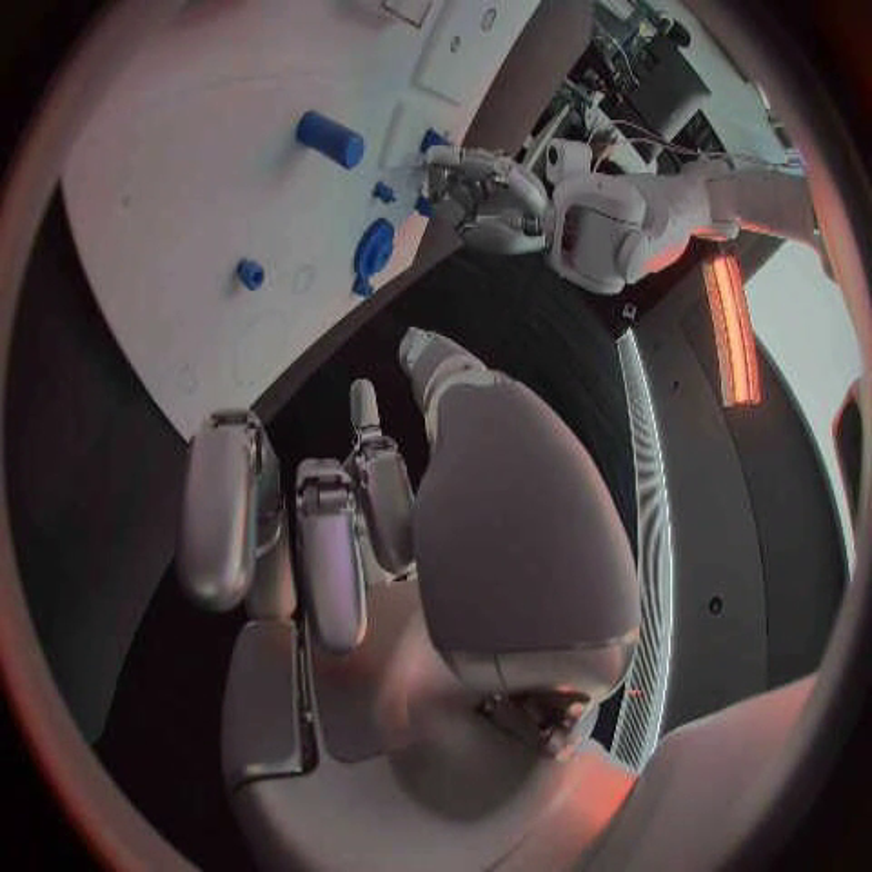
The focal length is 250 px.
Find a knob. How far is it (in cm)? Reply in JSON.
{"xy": [373, 247], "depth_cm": 23.0}
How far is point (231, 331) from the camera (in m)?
0.134
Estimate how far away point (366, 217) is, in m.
0.199
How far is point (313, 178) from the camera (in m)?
0.117
